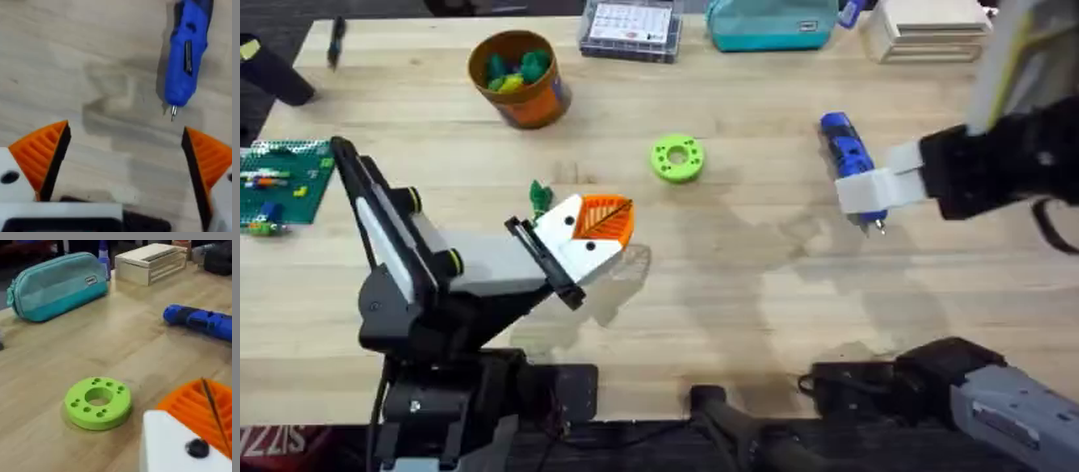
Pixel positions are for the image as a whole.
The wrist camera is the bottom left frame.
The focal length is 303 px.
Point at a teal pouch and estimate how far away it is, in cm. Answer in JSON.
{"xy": [56, 285], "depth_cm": 62.1}
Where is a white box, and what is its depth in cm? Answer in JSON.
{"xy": [150, 261], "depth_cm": 76.1}
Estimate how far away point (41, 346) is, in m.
0.54
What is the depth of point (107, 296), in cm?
72.1
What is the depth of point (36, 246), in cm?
149.3
